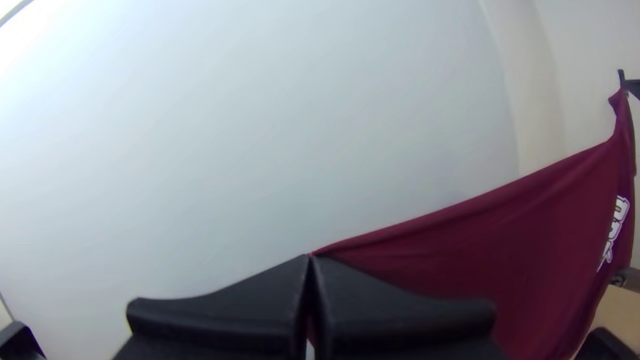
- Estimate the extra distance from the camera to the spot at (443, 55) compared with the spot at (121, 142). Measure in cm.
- Looks like 29.4 centimeters.
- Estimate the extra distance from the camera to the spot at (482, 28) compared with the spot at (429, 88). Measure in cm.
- Looks like 10.7 centimeters.
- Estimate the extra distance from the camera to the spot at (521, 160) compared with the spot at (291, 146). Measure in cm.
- Looks like 41.2 centimeters.
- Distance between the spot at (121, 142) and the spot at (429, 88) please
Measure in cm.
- It's about 76.1 centimeters.
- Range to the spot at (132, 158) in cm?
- Its depth is about 42.1 centimeters.
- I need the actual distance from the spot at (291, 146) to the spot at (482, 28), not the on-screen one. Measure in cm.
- Just about 91.1 centimeters.
